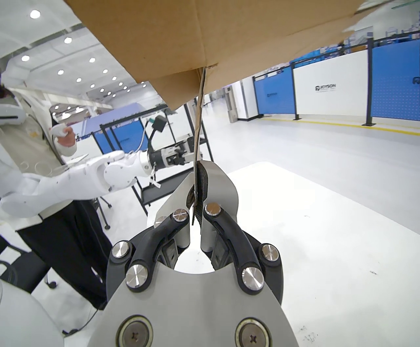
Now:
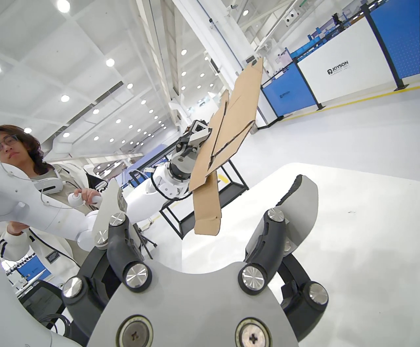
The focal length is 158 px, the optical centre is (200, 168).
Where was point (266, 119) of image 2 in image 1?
[248, 112]
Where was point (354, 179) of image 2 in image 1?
[313, 190]
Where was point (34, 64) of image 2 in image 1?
out of view
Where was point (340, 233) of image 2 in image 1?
[292, 229]
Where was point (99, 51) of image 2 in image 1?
out of view
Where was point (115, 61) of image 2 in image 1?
out of view
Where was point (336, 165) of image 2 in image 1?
[294, 173]
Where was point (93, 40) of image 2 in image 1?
out of view
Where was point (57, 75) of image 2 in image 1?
out of view
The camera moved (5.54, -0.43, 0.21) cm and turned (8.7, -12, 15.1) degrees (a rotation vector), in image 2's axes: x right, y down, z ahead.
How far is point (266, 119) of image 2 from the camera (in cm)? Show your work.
Match in image 1: (248, 112)
Lens distortion: small
Corrected for the turn = (248, 112) rotated by (-8.7, 12, -15.1) degrees = (269, 119)
Disparity in x = 269 - 266 = 3 px, too small to triangulate
Depth by eye ~ 403.1 cm
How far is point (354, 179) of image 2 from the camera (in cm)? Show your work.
Match in image 1: (313, 190)
Lens distortion: too large to triangulate
Depth by eye ~ 37.1 cm
